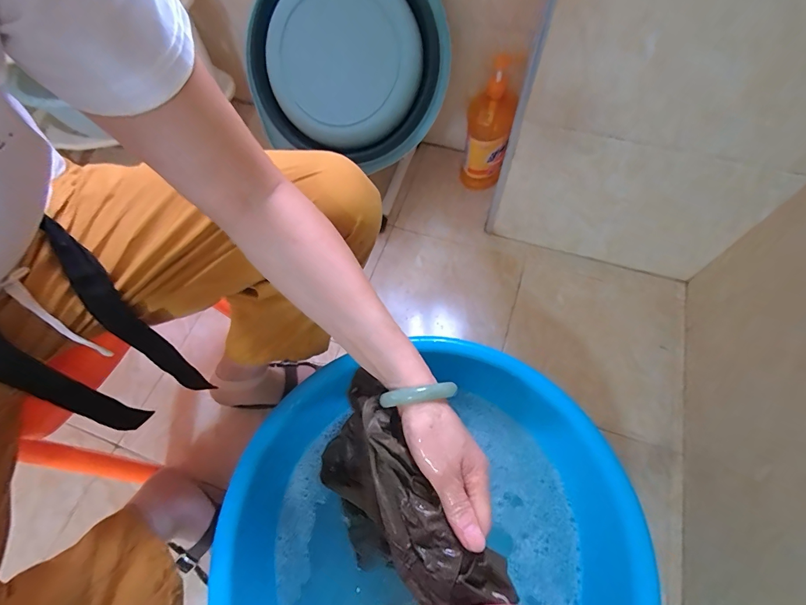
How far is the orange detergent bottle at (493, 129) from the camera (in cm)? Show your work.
Edge pixels: (506, 53), (472, 188)
Actual size ≈ 29.4 cm
Size in the image = sqrt((506 - 472)^2 + (188 - 53)^2) = 139 px
Focal length ≈ 380 px
Depth = focal length * actual size / size in the image = 380 * 29.4 / 139 = 80.4 cm
